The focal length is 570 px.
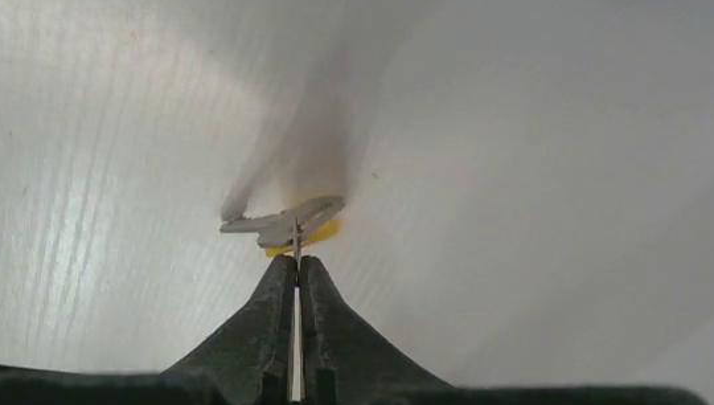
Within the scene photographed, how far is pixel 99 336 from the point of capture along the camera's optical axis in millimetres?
221

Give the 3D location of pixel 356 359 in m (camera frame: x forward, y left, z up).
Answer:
(0.081, 0.000, -0.022)

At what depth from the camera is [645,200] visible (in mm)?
215

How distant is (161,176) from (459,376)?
0.594 feet

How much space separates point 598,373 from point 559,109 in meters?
0.177

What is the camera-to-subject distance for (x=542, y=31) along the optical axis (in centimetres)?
16.1

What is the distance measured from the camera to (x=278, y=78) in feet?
0.514

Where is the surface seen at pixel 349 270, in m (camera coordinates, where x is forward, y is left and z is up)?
(0.216, 0.003, -0.026)

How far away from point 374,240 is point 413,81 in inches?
2.56

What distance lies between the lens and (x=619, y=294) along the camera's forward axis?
0.833 feet

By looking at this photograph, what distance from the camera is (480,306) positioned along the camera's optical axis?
0.244m

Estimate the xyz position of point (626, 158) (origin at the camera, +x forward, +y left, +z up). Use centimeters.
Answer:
(19.9, -8.9, 1.5)

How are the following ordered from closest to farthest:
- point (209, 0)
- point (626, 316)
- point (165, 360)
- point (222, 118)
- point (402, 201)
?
point (209, 0) < point (222, 118) < point (402, 201) < point (165, 360) < point (626, 316)

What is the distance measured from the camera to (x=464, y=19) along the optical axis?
15.4 cm

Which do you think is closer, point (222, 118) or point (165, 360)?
point (222, 118)

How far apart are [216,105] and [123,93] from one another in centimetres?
2.5

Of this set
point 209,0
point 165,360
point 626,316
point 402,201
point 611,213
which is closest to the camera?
point 209,0

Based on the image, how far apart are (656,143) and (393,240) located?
0.092m

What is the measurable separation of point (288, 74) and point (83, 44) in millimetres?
54

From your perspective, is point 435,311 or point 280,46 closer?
point 280,46

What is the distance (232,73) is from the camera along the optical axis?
153 mm

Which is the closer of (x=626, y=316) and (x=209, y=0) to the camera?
(x=209, y=0)

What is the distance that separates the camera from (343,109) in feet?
0.547
